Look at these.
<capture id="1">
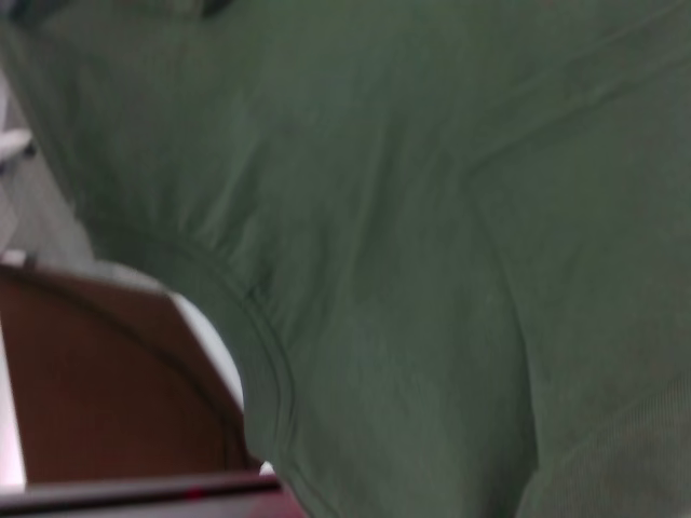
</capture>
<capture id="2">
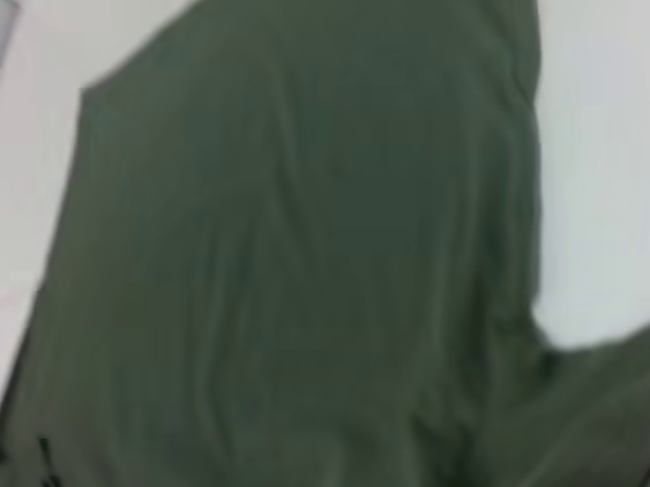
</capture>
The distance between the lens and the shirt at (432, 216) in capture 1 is twenty-seven centimetres.
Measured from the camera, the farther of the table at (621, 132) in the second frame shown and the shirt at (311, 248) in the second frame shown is the shirt.
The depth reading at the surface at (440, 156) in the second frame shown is thirty-eight centimetres.
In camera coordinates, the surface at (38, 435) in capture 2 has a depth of fifty-seven centimetres.
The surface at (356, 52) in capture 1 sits thirty-one centimetres from the camera.
